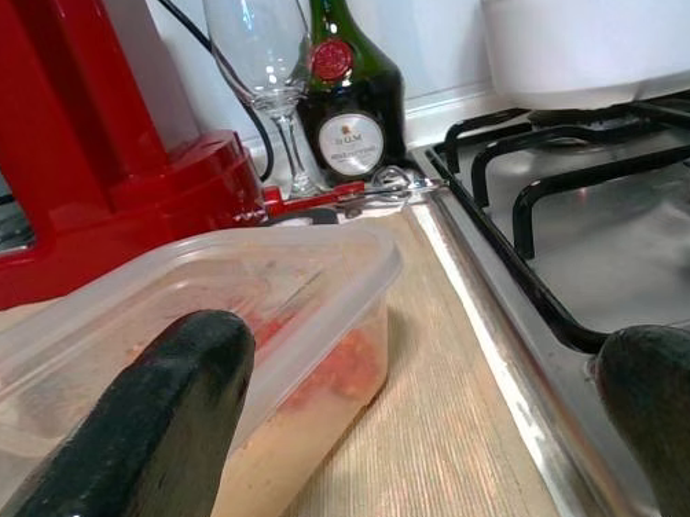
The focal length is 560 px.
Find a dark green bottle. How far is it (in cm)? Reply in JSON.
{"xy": [351, 110], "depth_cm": 46.9}
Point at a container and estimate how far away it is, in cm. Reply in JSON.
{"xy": [573, 41], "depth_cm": 36.4}
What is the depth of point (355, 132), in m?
0.477
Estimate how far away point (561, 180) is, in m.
0.270
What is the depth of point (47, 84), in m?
0.364
